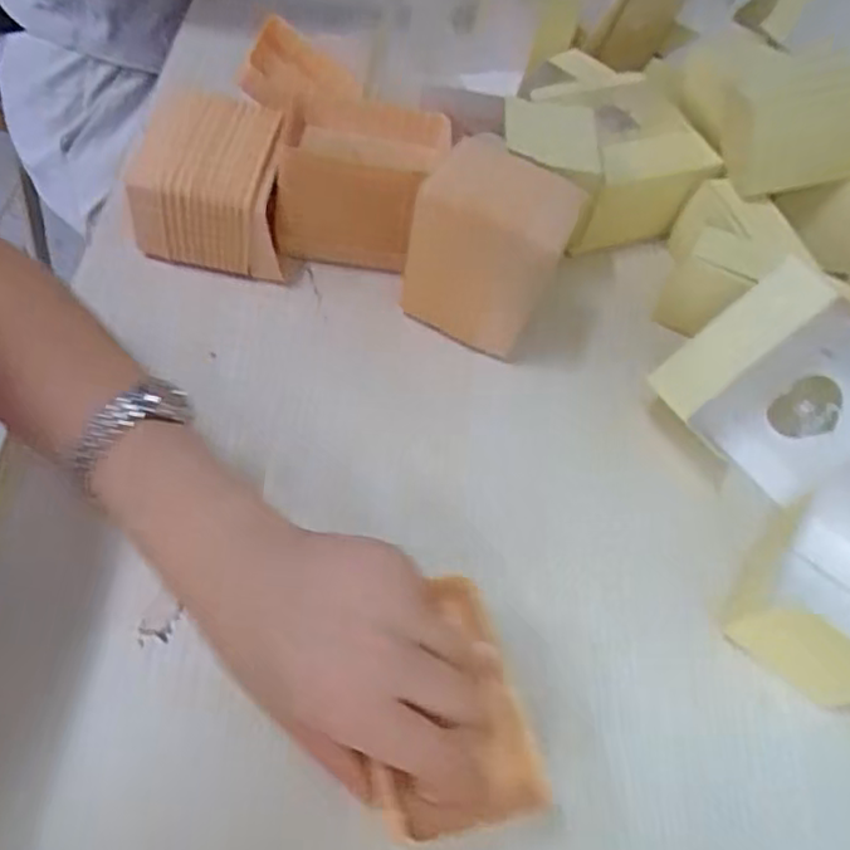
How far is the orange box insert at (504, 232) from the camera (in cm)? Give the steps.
Edges: (524, 159), (434, 329)
Real span ≈ 11.5 cm
Apparent span = √((524 - 434)² + (329 - 159)²) = 192 px
Focal length ≈ 760 px
Depth = focal length · real span / apparent span = 760 · 11.5 / 192 = 45.5 cm
